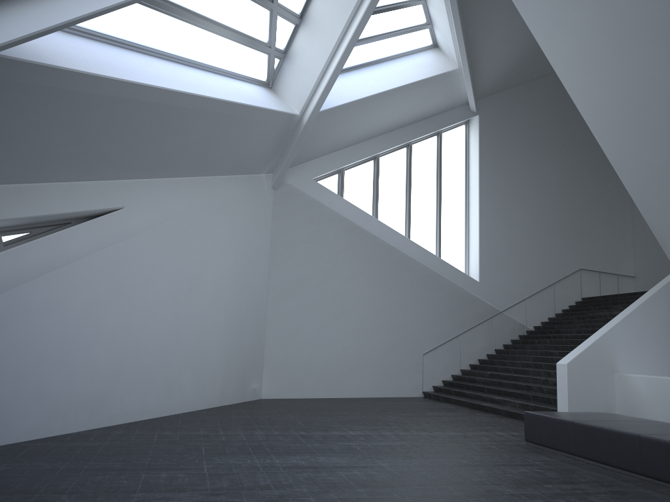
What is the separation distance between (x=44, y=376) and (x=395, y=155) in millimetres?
13299

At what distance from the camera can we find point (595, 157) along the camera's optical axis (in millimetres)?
23277

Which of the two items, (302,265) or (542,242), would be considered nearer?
(302,265)

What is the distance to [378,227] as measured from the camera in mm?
17484

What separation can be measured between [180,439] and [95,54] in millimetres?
5657

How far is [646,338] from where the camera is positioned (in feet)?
43.8

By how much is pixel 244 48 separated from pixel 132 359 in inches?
264

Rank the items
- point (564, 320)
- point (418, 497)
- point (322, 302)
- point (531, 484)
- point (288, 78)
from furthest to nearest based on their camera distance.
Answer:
point (564, 320) > point (322, 302) > point (288, 78) > point (531, 484) > point (418, 497)

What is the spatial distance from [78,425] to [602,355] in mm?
10003

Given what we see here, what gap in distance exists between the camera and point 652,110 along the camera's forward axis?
11.2 meters

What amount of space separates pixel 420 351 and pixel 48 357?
11708mm

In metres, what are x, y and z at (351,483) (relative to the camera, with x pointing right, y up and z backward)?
(0.18, -2.46, -6.14)

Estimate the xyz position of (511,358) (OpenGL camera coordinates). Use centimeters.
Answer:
(537, -327, -1761)

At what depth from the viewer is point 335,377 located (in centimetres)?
1614

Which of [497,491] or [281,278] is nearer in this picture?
[497,491]

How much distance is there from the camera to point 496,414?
43.9 feet

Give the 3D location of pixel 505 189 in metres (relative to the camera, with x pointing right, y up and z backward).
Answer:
(6.01, 2.18, -20.46)

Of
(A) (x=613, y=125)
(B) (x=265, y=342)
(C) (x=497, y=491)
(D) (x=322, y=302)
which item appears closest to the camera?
(C) (x=497, y=491)

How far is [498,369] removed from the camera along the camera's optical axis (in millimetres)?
16907

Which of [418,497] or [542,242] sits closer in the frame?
[418,497]

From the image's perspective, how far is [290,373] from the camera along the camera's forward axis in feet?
50.7

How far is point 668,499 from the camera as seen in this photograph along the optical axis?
5995 mm

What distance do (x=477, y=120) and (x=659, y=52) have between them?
34.2 feet
